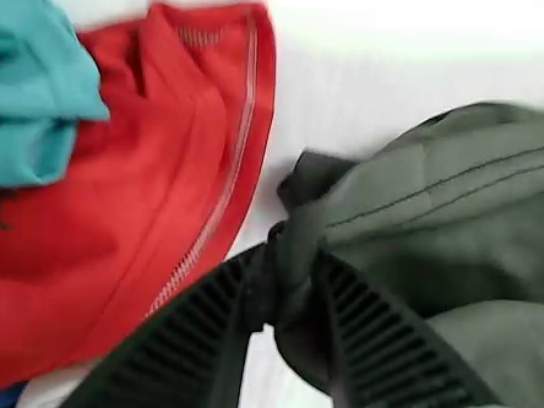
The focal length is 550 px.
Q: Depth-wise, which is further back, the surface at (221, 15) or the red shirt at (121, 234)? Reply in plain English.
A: Of the surface at (221, 15) and the red shirt at (121, 234), the more distant from the viewpoint is the surface at (221, 15).
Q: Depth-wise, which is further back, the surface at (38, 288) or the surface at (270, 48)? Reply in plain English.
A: Of the surface at (38, 288) and the surface at (270, 48), the more distant from the viewpoint is the surface at (270, 48).
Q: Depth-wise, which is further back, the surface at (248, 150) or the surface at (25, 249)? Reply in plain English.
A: Of the surface at (248, 150) and the surface at (25, 249), the more distant from the viewpoint is the surface at (248, 150).
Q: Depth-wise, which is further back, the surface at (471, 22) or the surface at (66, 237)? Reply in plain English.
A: Of the surface at (471, 22) and the surface at (66, 237), the more distant from the viewpoint is the surface at (471, 22).
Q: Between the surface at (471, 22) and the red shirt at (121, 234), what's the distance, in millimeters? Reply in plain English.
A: distance from the surface at (471, 22) to the red shirt at (121, 234) is roughly 199 mm
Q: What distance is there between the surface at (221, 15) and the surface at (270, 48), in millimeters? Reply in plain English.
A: The actual distance between the surface at (221, 15) and the surface at (270, 48) is close to 29 mm.
